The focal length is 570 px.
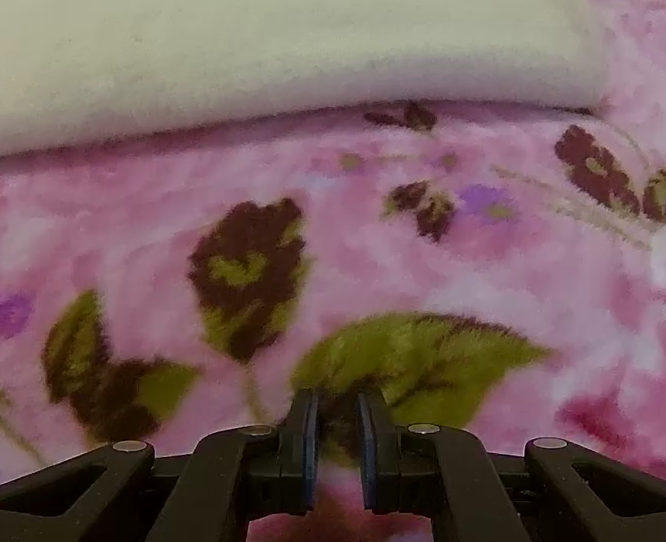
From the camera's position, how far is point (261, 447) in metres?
0.10

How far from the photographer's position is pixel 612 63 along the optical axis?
288 millimetres

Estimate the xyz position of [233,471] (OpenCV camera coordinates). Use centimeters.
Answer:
(-1.5, 3.0, 8.2)

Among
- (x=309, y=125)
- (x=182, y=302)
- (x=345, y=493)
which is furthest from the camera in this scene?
(x=309, y=125)

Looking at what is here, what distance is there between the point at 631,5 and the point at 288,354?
336mm

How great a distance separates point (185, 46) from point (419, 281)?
14.2 centimetres

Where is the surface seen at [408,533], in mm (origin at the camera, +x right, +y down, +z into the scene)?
(21, 74, 152)

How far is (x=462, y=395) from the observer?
0.18m

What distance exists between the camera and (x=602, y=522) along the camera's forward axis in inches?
2.52

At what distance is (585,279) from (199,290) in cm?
13.8

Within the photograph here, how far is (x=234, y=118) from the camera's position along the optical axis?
24.0 cm

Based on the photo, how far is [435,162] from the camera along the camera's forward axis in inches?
9.31

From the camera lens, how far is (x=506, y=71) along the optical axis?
0.24 meters

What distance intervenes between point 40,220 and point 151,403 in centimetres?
9.8

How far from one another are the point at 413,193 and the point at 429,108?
0.05 m

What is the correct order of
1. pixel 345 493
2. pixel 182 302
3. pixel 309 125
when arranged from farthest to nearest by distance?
pixel 309 125
pixel 182 302
pixel 345 493

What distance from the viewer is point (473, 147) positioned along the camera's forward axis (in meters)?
0.24

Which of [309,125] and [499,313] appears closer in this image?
[499,313]

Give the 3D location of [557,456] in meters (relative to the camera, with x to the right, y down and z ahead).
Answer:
(0.036, 0.030, 0.086)

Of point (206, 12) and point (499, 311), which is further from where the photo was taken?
point (206, 12)

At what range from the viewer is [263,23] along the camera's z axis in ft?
0.80

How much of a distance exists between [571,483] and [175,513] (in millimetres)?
56
